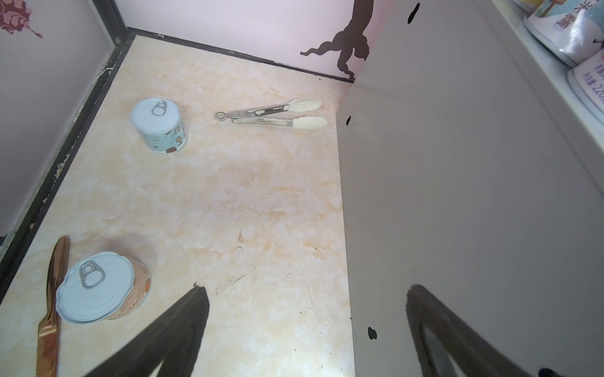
What is the fingertip distance to the teal can near (156, 114)? Measure in centimeters.
Answer: 41.2 centimetres
